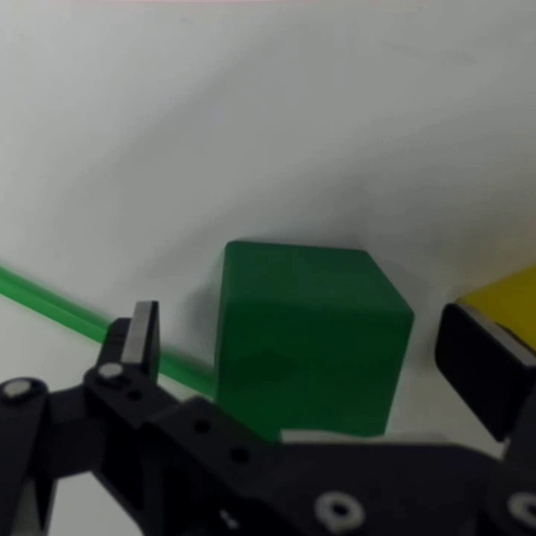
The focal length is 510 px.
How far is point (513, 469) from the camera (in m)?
0.08
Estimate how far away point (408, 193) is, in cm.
16.8
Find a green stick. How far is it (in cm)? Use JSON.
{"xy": [1, 287], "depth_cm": 18.6}
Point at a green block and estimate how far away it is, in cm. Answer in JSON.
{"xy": [314, 334], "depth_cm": 14.6}
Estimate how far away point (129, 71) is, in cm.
15.9
